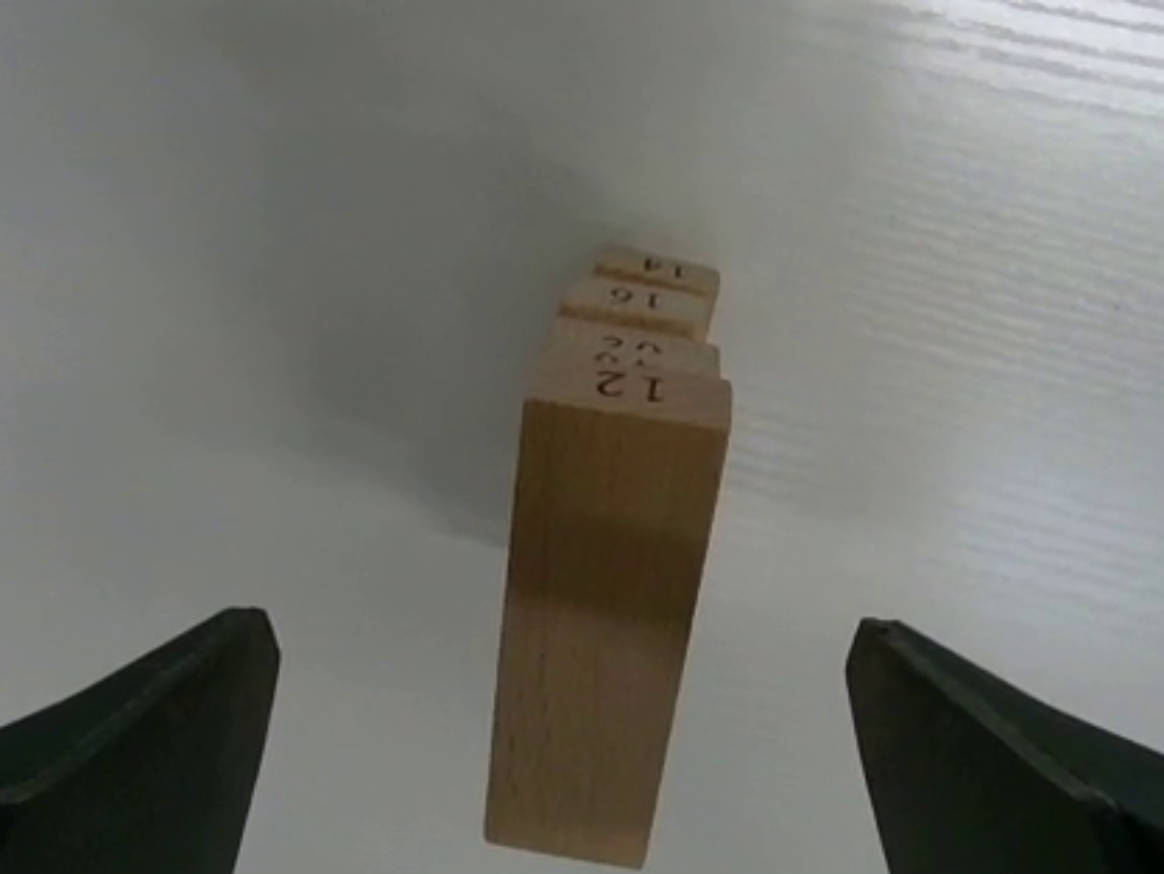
What's the spatial distance between the wood block near (604, 344) and the wooden block near (623, 448)? A rough figure will do. -> Around 3 cm, point to point.
Is the wooden block near (623, 448)'s width under 1.1 cm? Return a boolean. -> False
Where along the depth axis is the wooden block near (623, 448), counting from the camera? A rough figure will do. -> Estimated at 14 cm.
Depth of the wood block near (604, 344) from the viewer? A rough figure will do. -> That's 16 cm.
